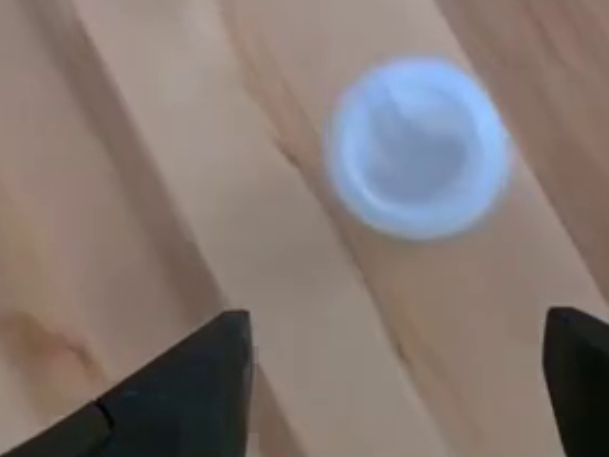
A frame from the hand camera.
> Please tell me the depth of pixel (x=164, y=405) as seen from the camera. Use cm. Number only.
7.4
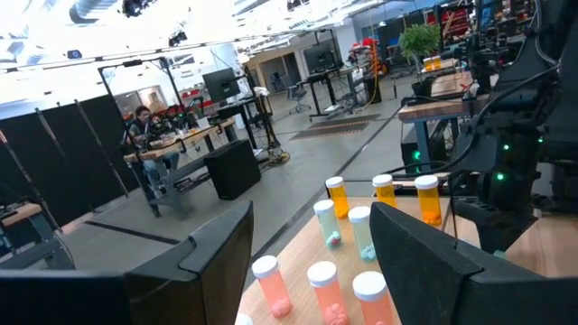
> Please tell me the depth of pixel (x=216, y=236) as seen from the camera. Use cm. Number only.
7.5
